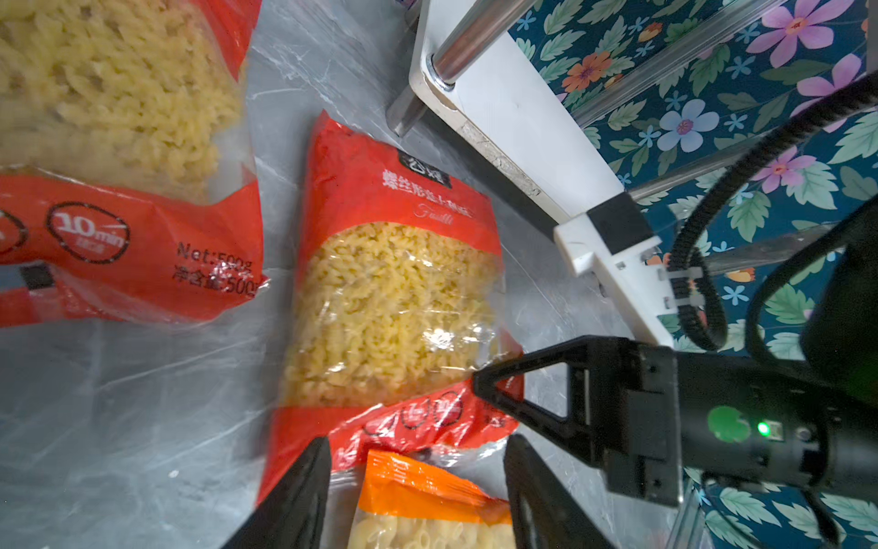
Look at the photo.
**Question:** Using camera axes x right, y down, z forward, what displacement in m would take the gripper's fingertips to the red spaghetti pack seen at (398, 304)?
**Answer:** (-0.014, -0.036, 0.093)

